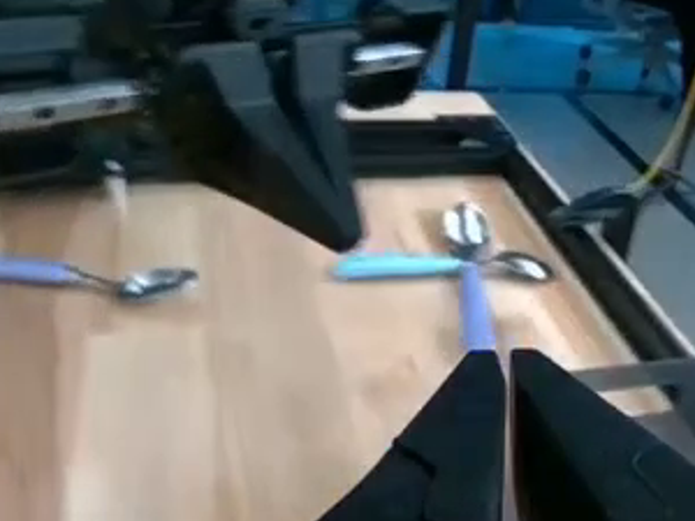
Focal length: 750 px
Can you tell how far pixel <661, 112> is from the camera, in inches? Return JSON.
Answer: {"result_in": 124.4}
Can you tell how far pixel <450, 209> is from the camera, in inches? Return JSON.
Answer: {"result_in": 22.6}
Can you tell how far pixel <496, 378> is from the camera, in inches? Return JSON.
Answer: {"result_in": 3.6}
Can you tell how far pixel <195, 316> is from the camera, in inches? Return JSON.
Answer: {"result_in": 18.3}
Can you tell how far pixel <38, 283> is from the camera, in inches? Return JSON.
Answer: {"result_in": 18.9}
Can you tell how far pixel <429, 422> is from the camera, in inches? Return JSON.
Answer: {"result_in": 3.1}
